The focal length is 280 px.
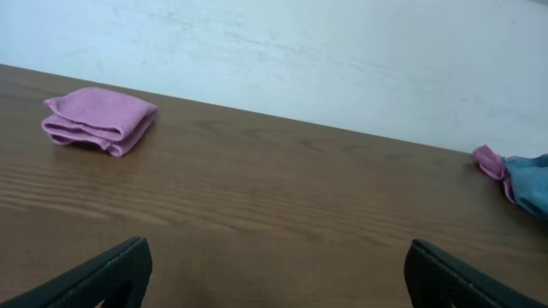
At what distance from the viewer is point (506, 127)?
731 millimetres

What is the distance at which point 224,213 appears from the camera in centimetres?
34.2

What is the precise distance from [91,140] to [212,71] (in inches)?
12.40

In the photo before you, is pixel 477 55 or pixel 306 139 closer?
pixel 306 139

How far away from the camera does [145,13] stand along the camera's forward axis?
1.760 feet

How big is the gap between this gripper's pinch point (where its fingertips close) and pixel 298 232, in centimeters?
26.1

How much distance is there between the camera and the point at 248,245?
1.021 ft

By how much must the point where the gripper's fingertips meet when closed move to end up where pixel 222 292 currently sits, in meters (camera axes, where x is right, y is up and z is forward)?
(-0.050, -0.094, 0.163)

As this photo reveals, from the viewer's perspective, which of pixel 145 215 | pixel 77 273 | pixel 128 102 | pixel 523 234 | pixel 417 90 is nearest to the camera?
pixel 77 273

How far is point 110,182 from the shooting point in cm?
33.8

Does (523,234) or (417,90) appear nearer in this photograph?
(523,234)

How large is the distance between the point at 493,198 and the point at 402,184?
21.6cm

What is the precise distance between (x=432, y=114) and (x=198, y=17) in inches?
23.31

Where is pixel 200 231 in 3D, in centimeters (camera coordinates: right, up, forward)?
(-8.5, -8.6, 31.1)

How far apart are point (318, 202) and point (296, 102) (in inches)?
12.21

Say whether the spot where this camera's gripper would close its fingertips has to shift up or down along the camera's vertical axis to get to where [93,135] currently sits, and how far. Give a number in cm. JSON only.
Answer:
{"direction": "up", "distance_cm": 5.8}

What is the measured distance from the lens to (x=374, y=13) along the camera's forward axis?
1.876ft

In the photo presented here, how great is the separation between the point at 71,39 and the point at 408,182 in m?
0.72

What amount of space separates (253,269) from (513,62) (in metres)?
0.76

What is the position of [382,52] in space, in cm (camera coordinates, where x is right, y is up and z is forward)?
(23.4, 22.6, 61.1)

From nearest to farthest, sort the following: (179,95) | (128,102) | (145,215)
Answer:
(145,215)
(128,102)
(179,95)

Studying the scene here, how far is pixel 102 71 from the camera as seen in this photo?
0.58 meters

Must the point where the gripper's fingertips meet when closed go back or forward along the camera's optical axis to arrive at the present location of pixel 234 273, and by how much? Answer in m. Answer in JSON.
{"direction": "forward", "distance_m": 0.182}

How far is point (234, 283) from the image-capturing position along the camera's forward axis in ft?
0.88

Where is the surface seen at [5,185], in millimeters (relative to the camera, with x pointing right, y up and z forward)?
(-292, -33, 297)

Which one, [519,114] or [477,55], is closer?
[477,55]

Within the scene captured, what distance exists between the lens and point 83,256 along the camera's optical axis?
0.831ft
